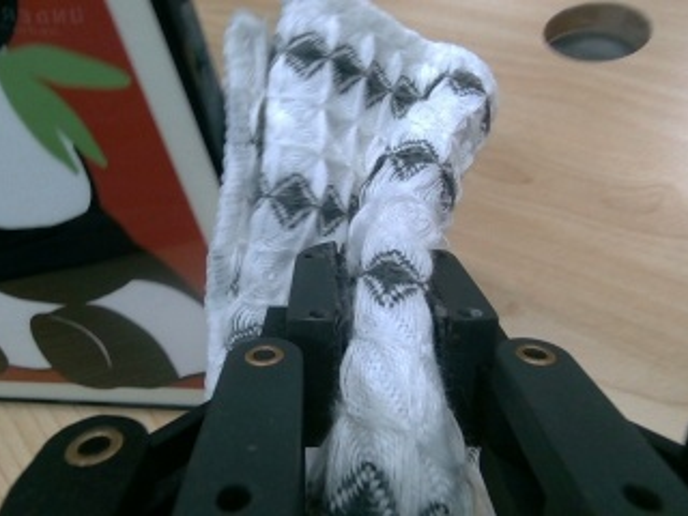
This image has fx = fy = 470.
Is distance camera to the cloth at x=364, y=138 smaller than 3 in? Write 1 for yes and 0 for no.
Answer: 0
Is distance camera to pixel x=607, y=306 smaller than 3 in? Write 1 for yes and 0 for no.
Answer: 0
Is distance camera to the board at x=41, y=216 smaller than 3 in? Write 1 for yes and 0 for no.
Answer: 0
Is distance camera to pixel x=635, y=340 smaller than 8.5 in? Write 1 for yes and 0 for no.
Answer: 1
Is distance camera to pixel x=33, y=441 smaller than 5.4 in? Write 1 for yes and 0 for no.
Answer: 0
Is distance camera to pixel x=323, y=418 smaller than 1.5 in? Write 1 for yes and 0 for no.
Answer: 0
What's the distance from my viewpoint to pixel x=355, y=168, in inches?
Answer: Depth: 3.9 in.
